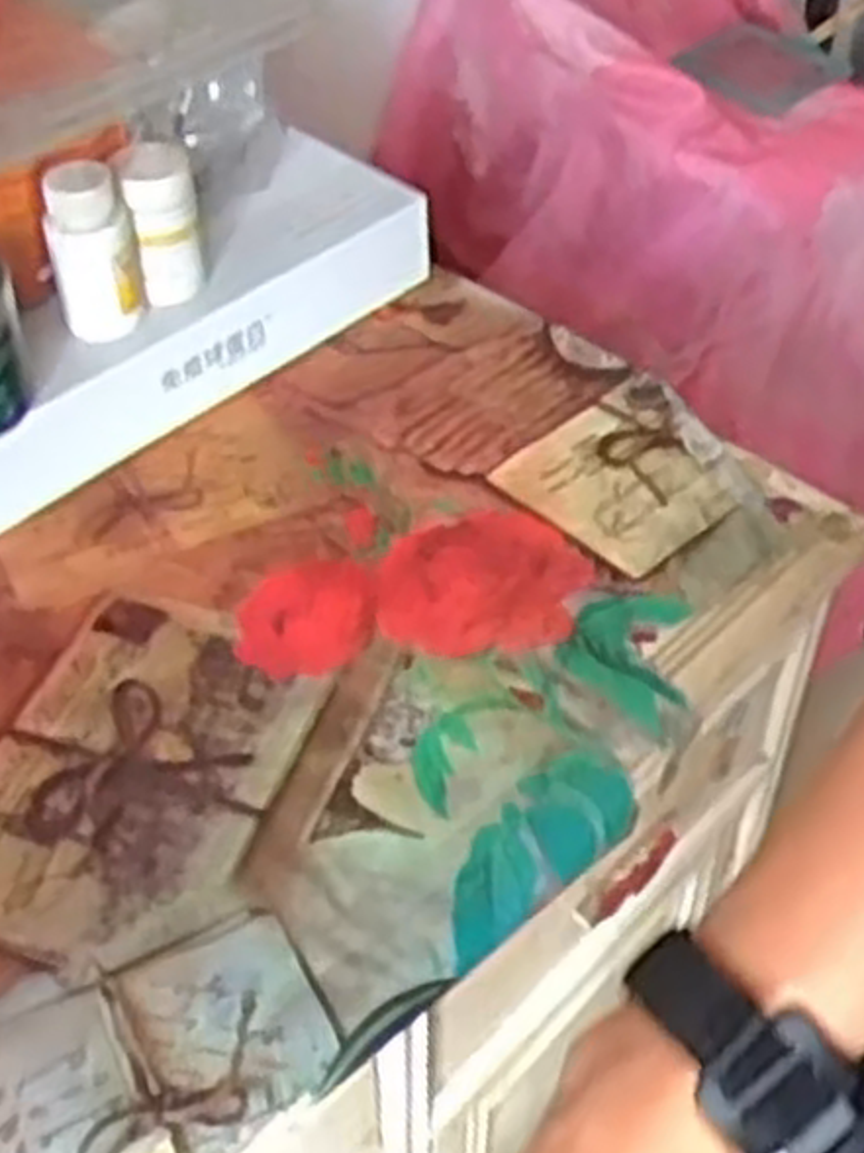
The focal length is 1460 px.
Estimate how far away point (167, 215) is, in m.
0.767
